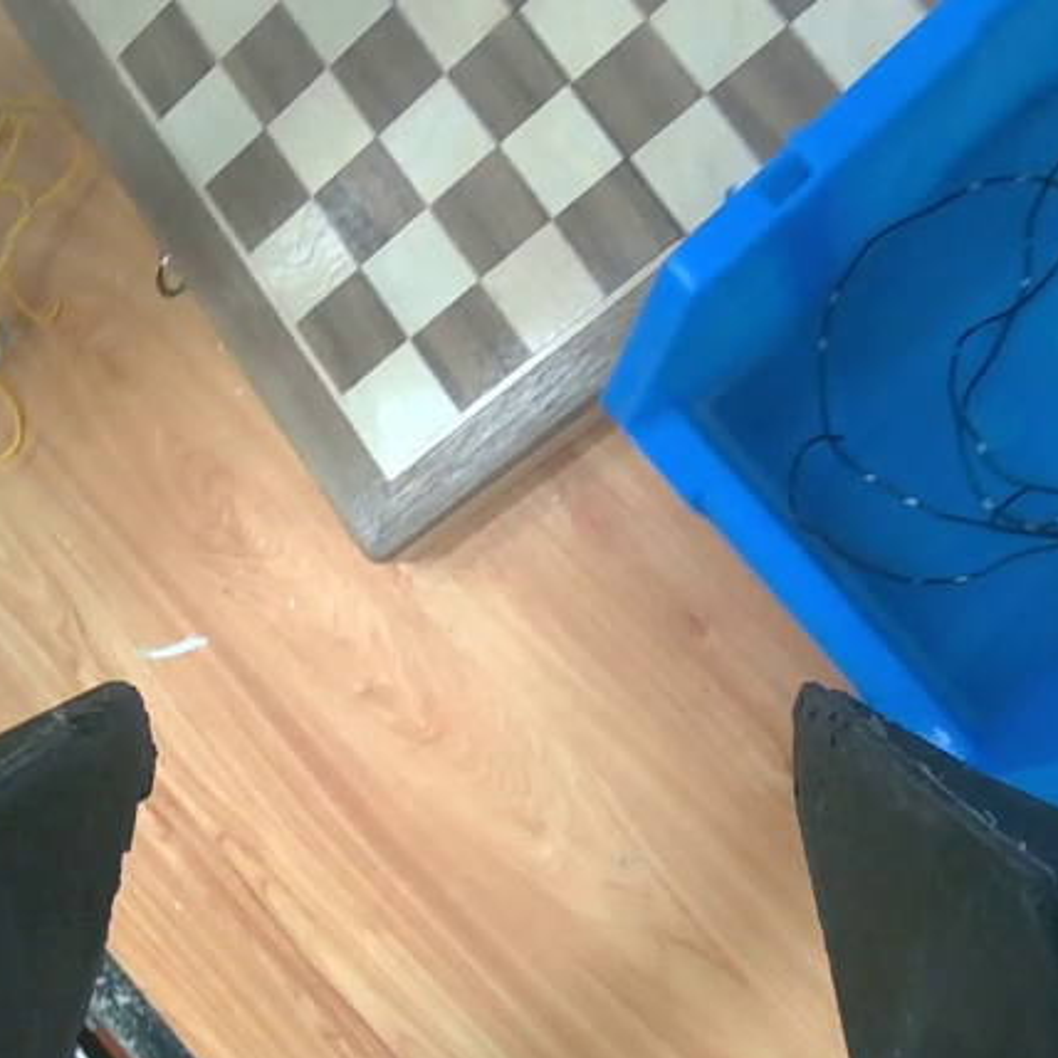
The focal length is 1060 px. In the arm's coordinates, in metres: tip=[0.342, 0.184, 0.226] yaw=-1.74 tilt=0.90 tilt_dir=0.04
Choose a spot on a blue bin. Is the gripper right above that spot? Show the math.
Blue bin: pixel (901, 364)
Where the gripper would land: (656, 637)
Offset right in the picture ≈ 0.077 m
Offset up in the picture ≈ 0.084 m
Picture right, in the arm's axes = (cos(yaw), sin(yaw)) = (cos(-1.74), sin(-1.74)) = (-0.168, -0.986)
Picture up, in the arm's axes = (-sin(yaw), cos(yaw)) = (0.986, -0.168)
Move = offset right × picture right + offset up × picture up = 0.077 × (-0.168, -0.986) + 0.084 × (0.986, -0.168) = (0.070, -0.090) m
New position = tip + move = (0.342, 0.184) + (0.070, -0.090) = (0.412, 0.094) m
Distance to move = √(0.070² + (-0.090)²) = 0.114 m
Lined up (within 0.02 m)? 0.114 ≥ 0.02, so no
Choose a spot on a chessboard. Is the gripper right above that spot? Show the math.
Chessboard: pixel (421, 171)
Where the gripper would land: (656, 637)
Offset right in the picture ≈ -0.071 m
Offset up in the picture ≈ 0.153 m
Picture right, in the arm's axes = (cos(yaw), sin(yaw)) = (cos(-1.74), sin(-1.74)) = (-0.168, -0.986)
Picture up, in the arm's axes = (-sin(yaw), cos(yaw)) = (0.986, -0.168)
Move = offset right × picture right + offset up × picture up = -0.071 × (-0.168, -0.986) + 0.153 × (0.986, -0.168) = (0.163, 0.044) m
New position = tip + move = (0.342, 0.184) + (0.163, 0.044) = (0.505, 0.228) m
Distance to move = √(0.163² + 0.044²) = 0.169 m
Lined up (within 0.02 m)? 0.169 ≥ 0.02, so no
